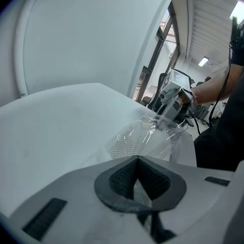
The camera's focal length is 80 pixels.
What's the depth of the footwear located at column 143, row 139 in this frame? Report lengths in inches. roughly 5.8 inches
Taking the spot at column 147, row 66 as the reference, how far behind it is the spot at column 189, row 72 in depth? Report lengths in inches. roughly 46.6 inches
Looking from the camera, how much further away is the spot at column 171, row 56 than the spot at column 164, row 101? Report lengths in inches. roughly 67.2 inches
Compute the depth of the spot at column 168, row 88 in camera coordinates. Report lengths in inches. roughly 7.3 inches
Along the viewing direction, how far away is the spot at column 96, row 118? Report lengths in inches. roughly 7.8 inches
What's the z-distance of the spot at column 193, row 77 from the camera? Report lengths in inches. roughly 99.4 inches
